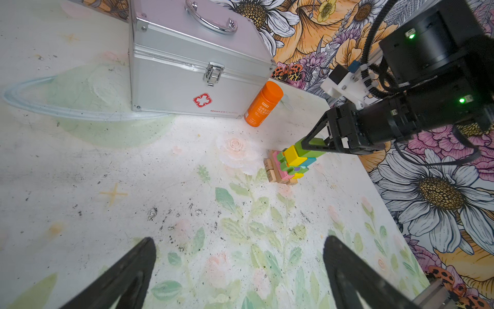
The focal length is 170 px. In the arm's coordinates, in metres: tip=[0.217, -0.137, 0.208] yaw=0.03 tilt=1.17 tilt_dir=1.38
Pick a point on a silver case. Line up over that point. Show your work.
Silver case: pixel (174, 47)
Spot straight below the gripper: (171, 275)
Offset right in the image ≈ -0.078 m
Offset up in the image ≈ 0.251 m
Image right, in the arm's axes = (cos(yaw), sin(yaw)) = (cos(0.03), sin(0.03)) = (1.000, 0.030)
Image up, in the arm's axes = (-sin(yaw), cos(yaw)) = (-0.030, 1.000)
Move = offset right × image right + offset up × image up = -0.078 × (1.000, 0.030) + 0.251 × (-0.030, 1.000) = (-0.086, 0.249) m
Target = tip + move = (0.217, -0.137) + (-0.086, 0.249) = (0.131, 0.112) m
Distance to move = √((-0.086)² + 0.249²) = 0.263 m
Lined up before moving (within 0.02 m)? 0.263 ≥ 0.02, so no
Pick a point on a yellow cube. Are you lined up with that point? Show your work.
Yellow cube: pixel (294, 160)
Spot straight below the gripper: (171, 275)
Offset right in the image ≈ 0.186 m
Offset up in the image ≈ 0.180 m
Image right, in the arm's axes = (cos(yaw), sin(yaw)) = (cos(0.03), sin(0.03)) = (1.000, 0.030)
Image up, in the arm's axes = (-sin(yaw), cos(yaw)) = (-0.030, 1.000)
Move = offset right × image right + offset up × image up = 0.186 × (1.000, 0.030) + 0.180 × (-0.030, 1.000) = (0.181, 0.186) m
Target = tip + move = (0.217, -0.137) + (0.181, 0.186) = (0.398, 0.049) m
Distance to move = √(0.181² + 0.186²) = 0.260 m
Lined up (within 0.02 m)? 0.260 ≥ 0.02, so no
